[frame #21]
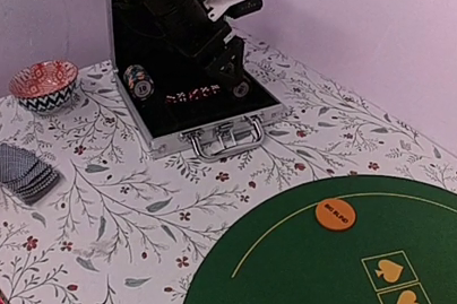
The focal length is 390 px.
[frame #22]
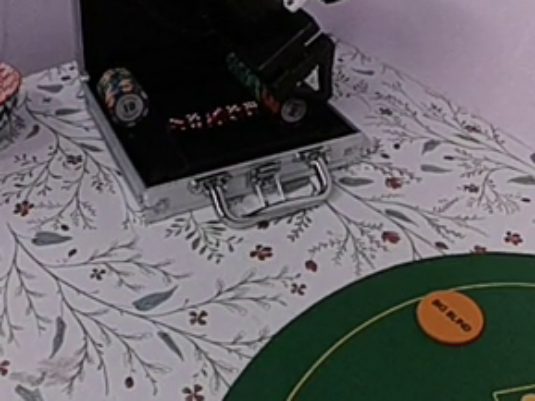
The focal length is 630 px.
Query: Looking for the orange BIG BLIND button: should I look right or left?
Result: right
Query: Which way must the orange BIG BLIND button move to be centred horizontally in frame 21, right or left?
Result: left
